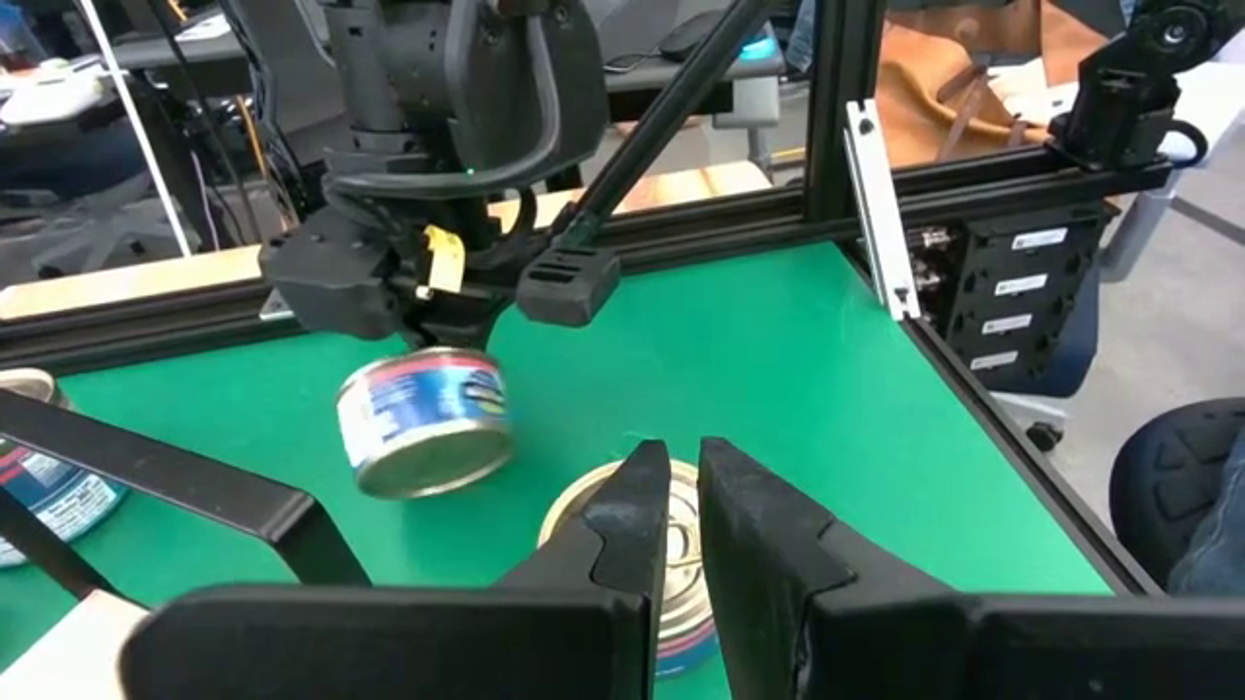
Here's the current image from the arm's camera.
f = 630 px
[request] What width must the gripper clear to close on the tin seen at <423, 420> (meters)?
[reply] 0.077 meters
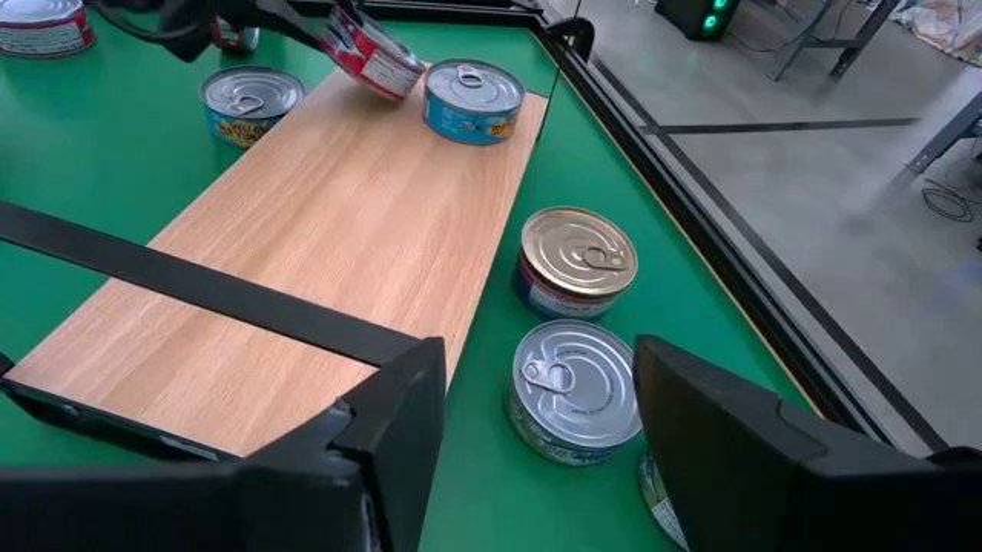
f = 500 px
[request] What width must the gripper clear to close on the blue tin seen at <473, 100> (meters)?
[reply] 0.078 meters
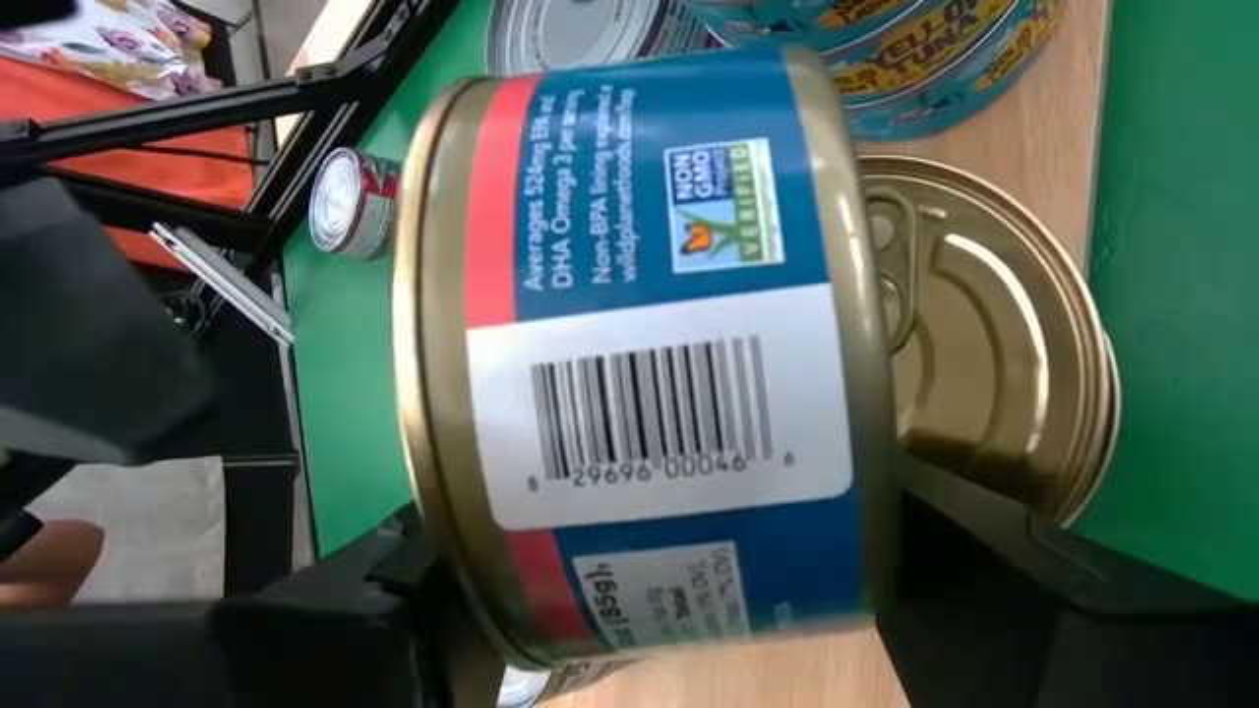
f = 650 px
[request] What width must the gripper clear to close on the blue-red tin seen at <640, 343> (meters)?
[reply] 0.048 meters
